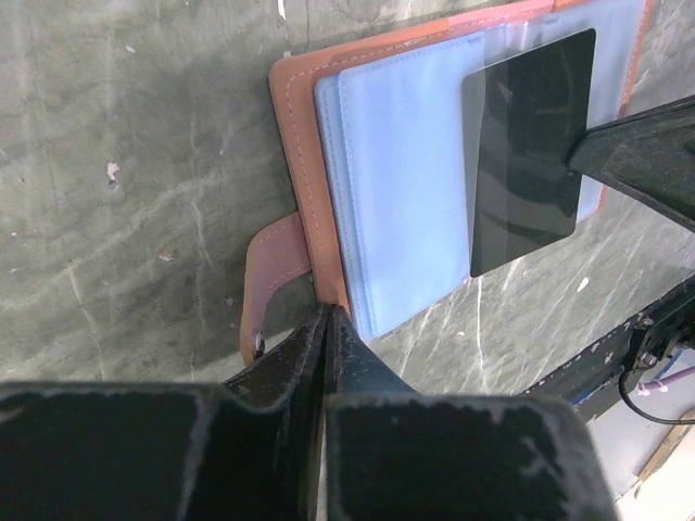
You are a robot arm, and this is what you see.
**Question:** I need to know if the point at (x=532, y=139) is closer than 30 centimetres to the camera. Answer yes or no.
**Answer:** Yes.

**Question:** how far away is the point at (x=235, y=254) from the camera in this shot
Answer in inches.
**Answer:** Approx. 4.9 inches.

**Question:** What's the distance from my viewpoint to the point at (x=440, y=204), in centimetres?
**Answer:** Approx. 14.8 centimetres.

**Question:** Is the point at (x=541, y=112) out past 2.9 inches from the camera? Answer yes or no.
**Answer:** Yes.

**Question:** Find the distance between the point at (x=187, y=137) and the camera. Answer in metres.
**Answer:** Approx. 0.104 metres.

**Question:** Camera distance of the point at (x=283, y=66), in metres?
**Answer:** Approx. 0.104 metres.

